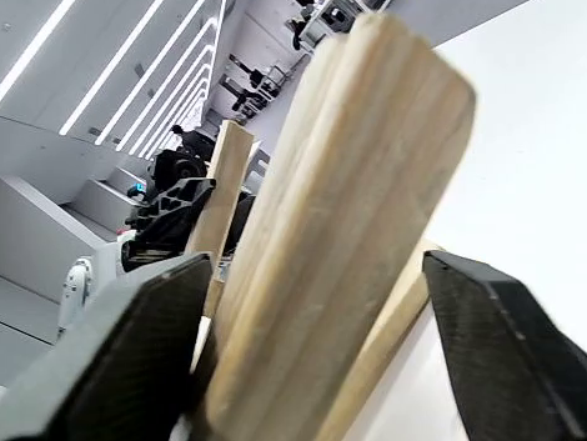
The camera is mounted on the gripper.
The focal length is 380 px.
Operator: Estimate depth: point (354, 259). I need it in metres. Round it.
Robot: 0.07 m.
Operator: Estimate the distance from the camera to point (282, 335). I need it in metres. Round it.
Robot: 0.07 m.
Operator: How much distance lies between point (409, 34) and point (282, 335), point to point, in metres? Round it.
Robot: 0.06 m.
